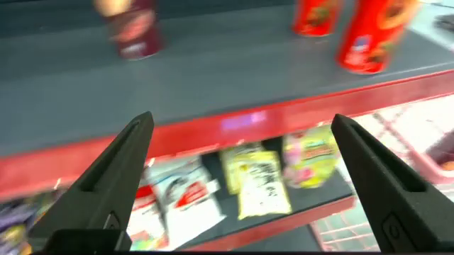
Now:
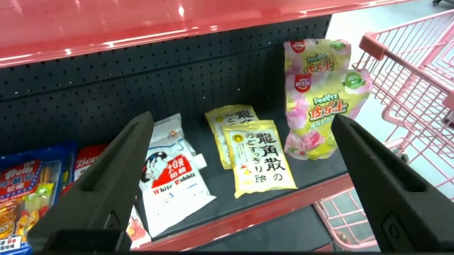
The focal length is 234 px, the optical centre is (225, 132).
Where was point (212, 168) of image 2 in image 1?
[223, 192]
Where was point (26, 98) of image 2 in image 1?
hidden
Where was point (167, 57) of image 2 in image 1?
hidden
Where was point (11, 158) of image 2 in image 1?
hidden
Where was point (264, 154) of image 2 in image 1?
[265, 183]
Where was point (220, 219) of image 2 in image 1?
[227, 236]
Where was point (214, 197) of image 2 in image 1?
[225, 216]
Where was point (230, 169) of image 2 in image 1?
[235, 194]
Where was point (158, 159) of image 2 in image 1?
[179, 184]
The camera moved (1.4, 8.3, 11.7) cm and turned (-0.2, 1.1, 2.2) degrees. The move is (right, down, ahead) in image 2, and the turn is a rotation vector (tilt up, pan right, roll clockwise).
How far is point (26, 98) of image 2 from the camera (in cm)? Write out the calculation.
In image 1: hidden, so can't triangulate
Estimated depth ≈ 46.3 cm
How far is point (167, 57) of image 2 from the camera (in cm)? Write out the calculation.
In image 1: hidden, so can't triangulate
Estimated depth ≈ 50.2 cm
